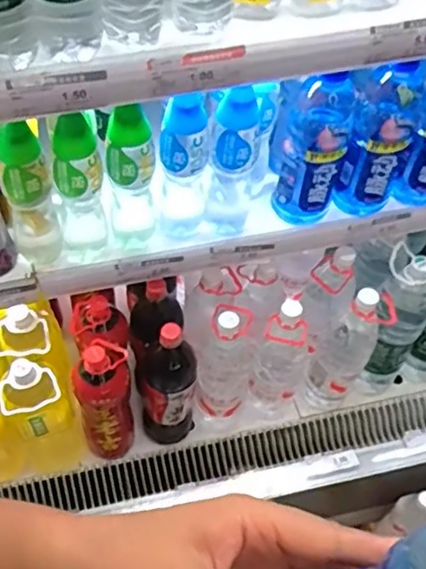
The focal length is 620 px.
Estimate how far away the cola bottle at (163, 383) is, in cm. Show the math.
Opposite edges: (166, 322), (166, 445)
True size ≈ 20.8 cm
Size in pixels = 445 - 322 = 123 px
Depth = focal length * true size / size in pixels = 620 * 20.8 / 123 = 104.8 cm
